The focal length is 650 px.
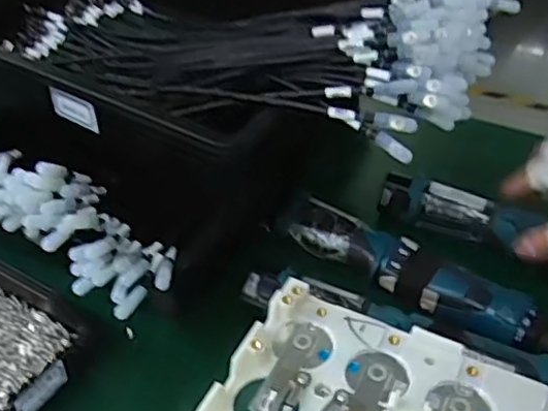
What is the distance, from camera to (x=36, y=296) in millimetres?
493

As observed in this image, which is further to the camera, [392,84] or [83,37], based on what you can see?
[83,37]

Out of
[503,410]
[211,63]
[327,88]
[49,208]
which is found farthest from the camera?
[211,63]

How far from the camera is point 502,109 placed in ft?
7.234

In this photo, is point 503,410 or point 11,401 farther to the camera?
point 11,401

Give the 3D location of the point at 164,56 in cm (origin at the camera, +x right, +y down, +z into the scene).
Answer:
(-10.5, -14.3, 61.8)

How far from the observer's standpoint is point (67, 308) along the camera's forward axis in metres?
0.480

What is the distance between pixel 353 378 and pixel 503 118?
2.041 m

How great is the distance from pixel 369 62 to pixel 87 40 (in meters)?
0.326

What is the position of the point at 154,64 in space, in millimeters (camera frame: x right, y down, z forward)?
(-114, -133, 612)

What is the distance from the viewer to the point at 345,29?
508 mm

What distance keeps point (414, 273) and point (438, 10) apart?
0.209 metres

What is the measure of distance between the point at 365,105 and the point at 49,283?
0.271 metres

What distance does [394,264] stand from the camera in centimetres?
54.1

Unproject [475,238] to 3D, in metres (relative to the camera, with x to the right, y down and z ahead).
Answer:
(0.183, 0.030, 0.595)

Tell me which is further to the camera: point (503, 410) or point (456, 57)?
point (456, 57)

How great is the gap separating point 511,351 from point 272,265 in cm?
21.5

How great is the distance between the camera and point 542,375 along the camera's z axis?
46.1 centimetres

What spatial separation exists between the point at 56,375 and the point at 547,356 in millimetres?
355

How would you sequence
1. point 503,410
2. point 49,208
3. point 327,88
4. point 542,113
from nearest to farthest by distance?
point 503,410
point 49,208
point 327,88
point 542,113

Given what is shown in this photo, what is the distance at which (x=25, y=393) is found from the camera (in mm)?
440

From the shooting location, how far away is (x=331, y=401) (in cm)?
32.0

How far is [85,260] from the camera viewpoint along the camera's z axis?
43.1 cm
